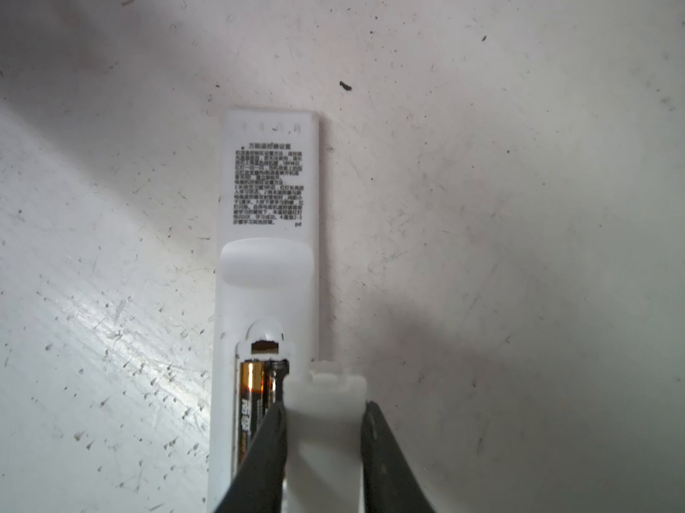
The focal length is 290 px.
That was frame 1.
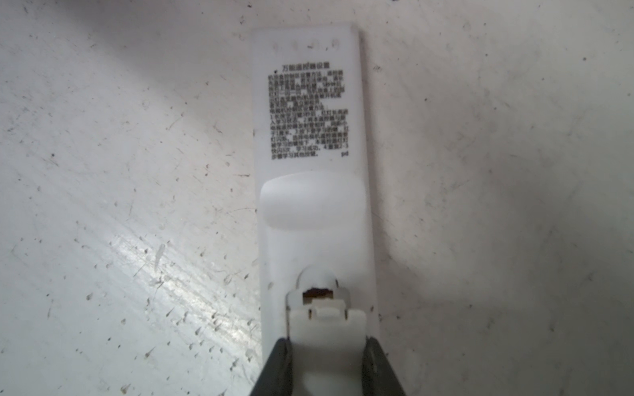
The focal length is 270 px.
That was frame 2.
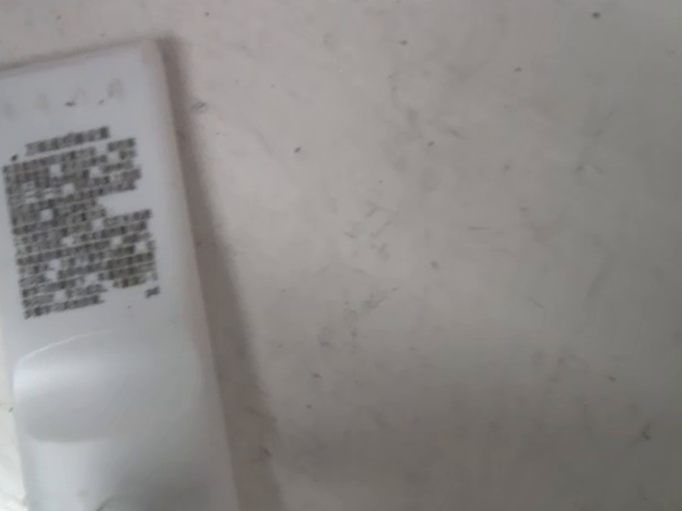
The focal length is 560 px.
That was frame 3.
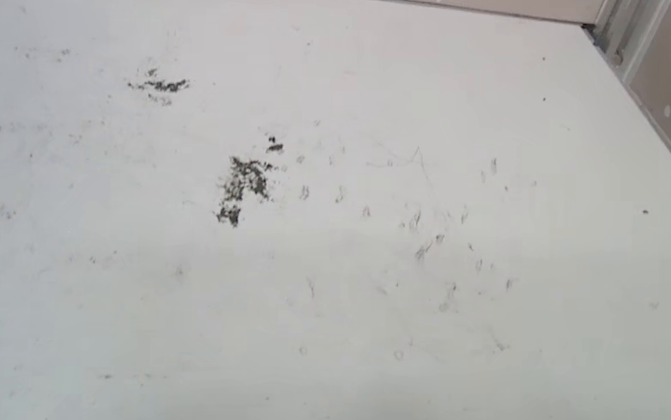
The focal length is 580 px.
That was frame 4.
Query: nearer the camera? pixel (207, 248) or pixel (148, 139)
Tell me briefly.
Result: Pixel (207, 248), it seems.
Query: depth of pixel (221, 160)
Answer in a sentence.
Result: The camera is 312 millimetres from pixel (221, 160).
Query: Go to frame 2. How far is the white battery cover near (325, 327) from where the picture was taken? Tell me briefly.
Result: Maybe 87 millimetres.
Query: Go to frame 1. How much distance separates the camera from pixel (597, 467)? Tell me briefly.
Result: 165 millimetres from the camera.
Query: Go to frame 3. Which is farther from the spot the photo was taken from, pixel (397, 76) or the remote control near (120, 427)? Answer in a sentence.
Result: Pixel (397, 76) is the farther one.
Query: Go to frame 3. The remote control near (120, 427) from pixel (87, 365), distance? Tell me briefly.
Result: roughly 15 millimetres
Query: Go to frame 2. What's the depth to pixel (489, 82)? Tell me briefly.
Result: Maybe 128 millimetres.
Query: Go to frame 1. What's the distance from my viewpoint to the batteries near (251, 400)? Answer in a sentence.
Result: It's roughly 123 millimetres from the lens.
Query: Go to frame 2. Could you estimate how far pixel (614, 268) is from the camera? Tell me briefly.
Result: 122 millimetres or so.
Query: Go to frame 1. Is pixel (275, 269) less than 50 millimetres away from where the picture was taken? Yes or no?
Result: no
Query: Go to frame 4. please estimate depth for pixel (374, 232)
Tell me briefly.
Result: Close to 290 millimetres.
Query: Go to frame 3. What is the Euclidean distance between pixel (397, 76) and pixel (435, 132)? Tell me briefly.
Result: 17 millimetres or so.
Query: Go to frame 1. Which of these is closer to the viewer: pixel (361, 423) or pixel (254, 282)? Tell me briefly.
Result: Looks like pixel (361, 423).
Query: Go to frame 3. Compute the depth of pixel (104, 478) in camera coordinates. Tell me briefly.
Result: About 115 millimetres from the camera.
